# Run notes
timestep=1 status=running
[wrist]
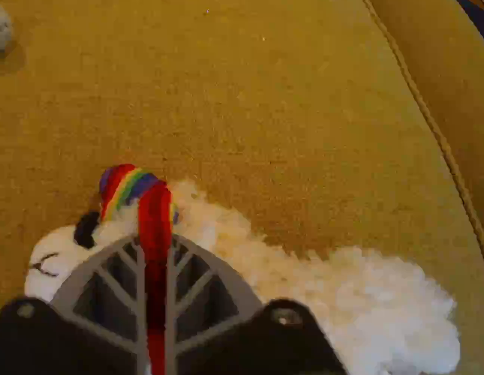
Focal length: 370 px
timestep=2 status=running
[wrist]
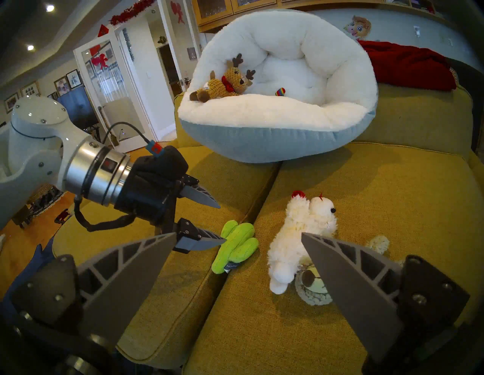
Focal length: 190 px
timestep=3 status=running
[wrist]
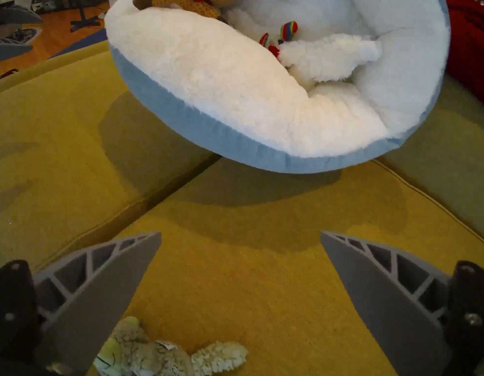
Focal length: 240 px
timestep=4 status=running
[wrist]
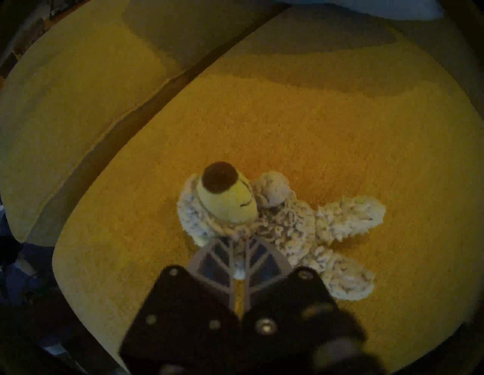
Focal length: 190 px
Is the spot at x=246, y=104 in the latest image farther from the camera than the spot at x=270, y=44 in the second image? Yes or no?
no

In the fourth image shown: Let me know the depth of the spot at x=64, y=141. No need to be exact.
18 centimetres

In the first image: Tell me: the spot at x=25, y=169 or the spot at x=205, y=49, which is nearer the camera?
the spot at x=25, y=169

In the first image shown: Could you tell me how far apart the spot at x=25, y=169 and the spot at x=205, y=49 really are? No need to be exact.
13 centimetres

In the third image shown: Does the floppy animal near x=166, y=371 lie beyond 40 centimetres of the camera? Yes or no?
no

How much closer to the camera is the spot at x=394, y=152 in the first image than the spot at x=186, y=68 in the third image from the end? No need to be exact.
147 centimetres

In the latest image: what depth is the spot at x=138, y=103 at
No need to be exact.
21 centimetres

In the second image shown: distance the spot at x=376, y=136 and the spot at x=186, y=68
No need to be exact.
183 centimetres

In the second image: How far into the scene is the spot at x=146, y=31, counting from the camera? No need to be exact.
278 centimetres

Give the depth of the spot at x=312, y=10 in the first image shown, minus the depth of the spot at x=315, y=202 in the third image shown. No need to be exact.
-7 centimetres

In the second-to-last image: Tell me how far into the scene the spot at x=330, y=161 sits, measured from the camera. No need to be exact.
28 centimetres

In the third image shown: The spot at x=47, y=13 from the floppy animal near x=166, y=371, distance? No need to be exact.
492 centimetres

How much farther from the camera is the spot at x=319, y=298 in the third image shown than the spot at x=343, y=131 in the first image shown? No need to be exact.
5 centimetres

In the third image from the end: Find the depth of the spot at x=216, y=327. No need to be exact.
24 centimetres

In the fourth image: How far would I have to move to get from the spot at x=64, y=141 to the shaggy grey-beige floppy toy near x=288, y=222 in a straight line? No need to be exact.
26 centimetres

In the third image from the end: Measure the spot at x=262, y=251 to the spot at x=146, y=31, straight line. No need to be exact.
416 centimetres

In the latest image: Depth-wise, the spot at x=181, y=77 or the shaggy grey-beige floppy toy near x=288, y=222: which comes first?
the shaggy grey-beige floppy toy near x=288, y=222

